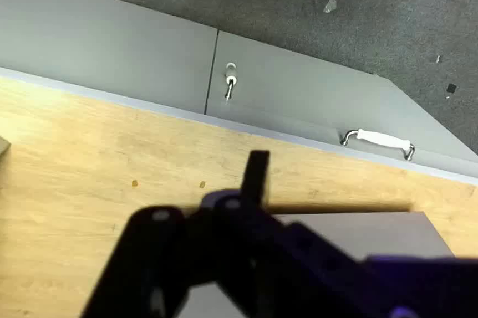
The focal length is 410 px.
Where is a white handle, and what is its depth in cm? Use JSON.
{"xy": [383, 140], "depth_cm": 73.7}
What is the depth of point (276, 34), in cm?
149.6
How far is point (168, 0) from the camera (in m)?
1.399
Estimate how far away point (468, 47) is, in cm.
162.9
